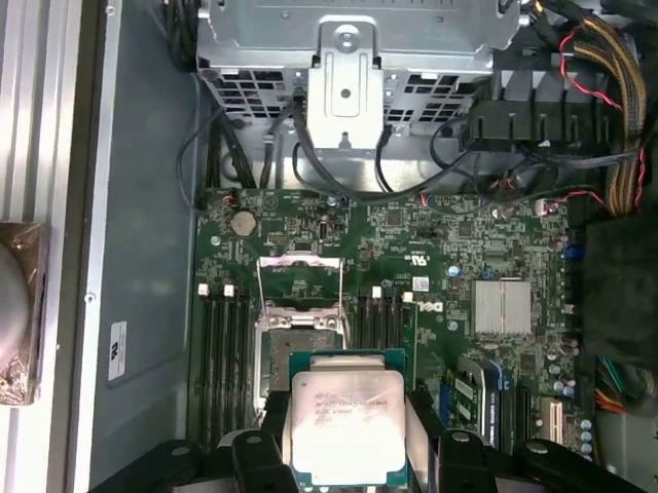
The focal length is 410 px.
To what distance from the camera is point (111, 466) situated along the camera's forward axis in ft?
0.718

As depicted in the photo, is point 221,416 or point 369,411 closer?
point 369,411

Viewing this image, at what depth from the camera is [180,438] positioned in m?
0.321

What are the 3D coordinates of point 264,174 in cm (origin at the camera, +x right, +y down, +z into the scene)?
(-5.3, -6.6, 35.1)

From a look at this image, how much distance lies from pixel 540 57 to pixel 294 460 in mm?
271

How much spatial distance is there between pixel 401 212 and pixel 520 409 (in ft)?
0.597

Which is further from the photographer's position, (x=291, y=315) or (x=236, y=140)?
(x=236, y=140)

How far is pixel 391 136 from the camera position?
0.354m

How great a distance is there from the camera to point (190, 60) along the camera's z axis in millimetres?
285

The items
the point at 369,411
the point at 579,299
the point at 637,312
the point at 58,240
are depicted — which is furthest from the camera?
the point at 58,240

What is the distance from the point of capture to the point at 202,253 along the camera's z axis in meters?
0.336

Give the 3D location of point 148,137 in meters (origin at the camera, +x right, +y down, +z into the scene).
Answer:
(-0.109, -0.070, 0.249)

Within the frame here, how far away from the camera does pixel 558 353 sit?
1.068ft

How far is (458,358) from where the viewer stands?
0.327 m

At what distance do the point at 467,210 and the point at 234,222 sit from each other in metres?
0.190

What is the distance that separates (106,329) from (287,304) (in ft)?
0.482

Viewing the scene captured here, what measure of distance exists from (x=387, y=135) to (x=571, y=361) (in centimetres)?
23.7

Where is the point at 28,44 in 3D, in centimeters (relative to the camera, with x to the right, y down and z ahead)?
(-27.5, -19.0, 37.2)

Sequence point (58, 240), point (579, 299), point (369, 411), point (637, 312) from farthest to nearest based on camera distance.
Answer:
point (58, 240), point (579, 299), point (637, 312), point (369, 411)

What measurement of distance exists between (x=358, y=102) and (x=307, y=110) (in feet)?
0.106

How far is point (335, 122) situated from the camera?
258 mm

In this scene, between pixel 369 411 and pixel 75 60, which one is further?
pixel 75 60

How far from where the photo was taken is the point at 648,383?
0.868 ft
